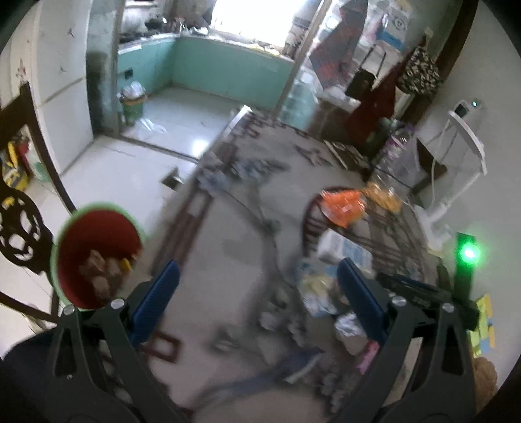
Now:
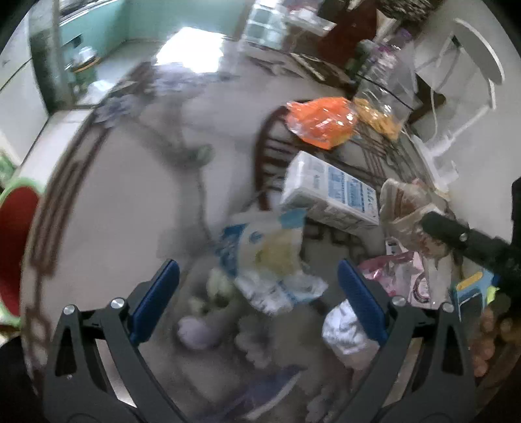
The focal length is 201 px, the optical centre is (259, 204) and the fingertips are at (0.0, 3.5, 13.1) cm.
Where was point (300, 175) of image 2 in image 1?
[327, 243]
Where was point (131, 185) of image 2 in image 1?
[235, 238]
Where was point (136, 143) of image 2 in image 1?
[232, 210]
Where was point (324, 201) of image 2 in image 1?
[340, 258]
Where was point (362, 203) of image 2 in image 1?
[361, 260]
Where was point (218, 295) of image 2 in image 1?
[283, 302]
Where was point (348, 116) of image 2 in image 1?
[360, 205]
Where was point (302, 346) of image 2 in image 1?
[324, 337]
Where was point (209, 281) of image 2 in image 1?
[278, 294]
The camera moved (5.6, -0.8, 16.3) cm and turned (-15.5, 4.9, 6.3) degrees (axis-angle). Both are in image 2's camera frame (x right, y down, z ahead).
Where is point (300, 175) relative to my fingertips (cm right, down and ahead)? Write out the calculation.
Match in image 1: (327, 243)
Lens distortion: small
Corrected for the turn = (327, 243) rotated by (15.5, -4.9, -6.3) degrees = (308, 181)
Disparity in x = 308 - 300 = 8 px, too small to triangulate
Depth ≈ 18.4 cm
Right of the camera = (x - centre x) * depth / focal length = (300 - 259) * 18.4 / 201 = 3.8 cm
Down from the camera = (y - centre y) * depth / focal length = (175 - 204) * 18.4 / 201 = -2.7 cm
From the fingertips = (right, down, depth) - fingertips = (3.8, -2.7, 18.4) - (0.0, 3.5, 13.1) = (3.8, -6.2, 5.3) cm
Is that point where the fingertips would close? no
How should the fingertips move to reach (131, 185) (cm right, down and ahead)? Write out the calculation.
Match in image 1: (235, 238)
Lens distortion: too large to triangulate
Depth ≈ 16.2 cm
Right of the camera ≈ -12.2 cm
Down from the camera ≈ -1.8 cm
From the fingertips = (right, down, depth) - fingertips = (-12.2, -1.8, 16.2) - (0.0, 3.5, 13.1) = (-12.2, -5.3, 3.1) cm
Is that point where the fingertips would close? no
